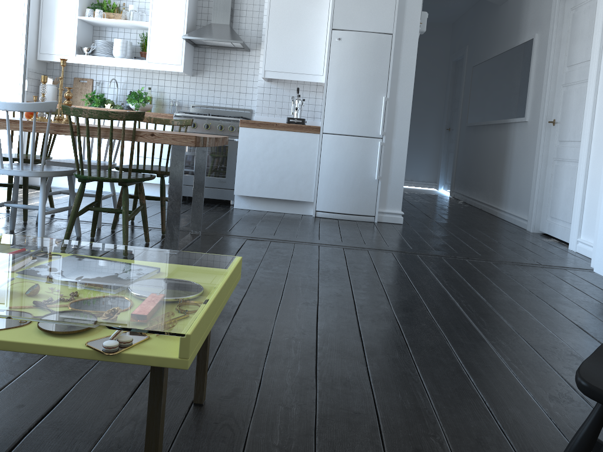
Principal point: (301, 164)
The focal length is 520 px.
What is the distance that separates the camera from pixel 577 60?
4.80 m

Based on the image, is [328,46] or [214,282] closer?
[328,46]

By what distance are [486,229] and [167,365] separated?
15.8 ft

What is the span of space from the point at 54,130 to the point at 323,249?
6.07 feet

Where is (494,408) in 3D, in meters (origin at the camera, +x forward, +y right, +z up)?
(1.56, 0.58, -0.74)

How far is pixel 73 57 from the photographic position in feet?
18.1

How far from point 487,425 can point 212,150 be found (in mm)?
4122

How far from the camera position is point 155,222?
4021 millimetres

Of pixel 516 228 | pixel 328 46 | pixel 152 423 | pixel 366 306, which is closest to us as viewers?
pixel 152 423

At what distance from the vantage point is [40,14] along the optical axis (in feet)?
18.1

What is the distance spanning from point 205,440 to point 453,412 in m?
0.72

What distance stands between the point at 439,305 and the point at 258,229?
1.88 metres

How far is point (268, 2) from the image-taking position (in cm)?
526

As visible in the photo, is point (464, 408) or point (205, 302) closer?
point (464, 408)

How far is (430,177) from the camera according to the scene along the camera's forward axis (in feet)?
32.2

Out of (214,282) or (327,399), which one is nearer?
(327,399)

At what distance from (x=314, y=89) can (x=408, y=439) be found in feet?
15.0

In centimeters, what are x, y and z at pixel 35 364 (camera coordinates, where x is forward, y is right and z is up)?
(158, -81, -61)

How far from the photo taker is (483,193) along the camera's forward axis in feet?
22.9

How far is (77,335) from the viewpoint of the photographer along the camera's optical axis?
97 centimetres

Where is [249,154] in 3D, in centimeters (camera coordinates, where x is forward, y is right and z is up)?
(503, -50, 9)

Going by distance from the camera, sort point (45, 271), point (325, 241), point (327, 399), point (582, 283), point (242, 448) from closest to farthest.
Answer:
point (242, 448)
point (327, 399)
point (582, 283)
point (325, 241)
point (45, 271)

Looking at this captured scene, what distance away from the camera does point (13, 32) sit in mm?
13636
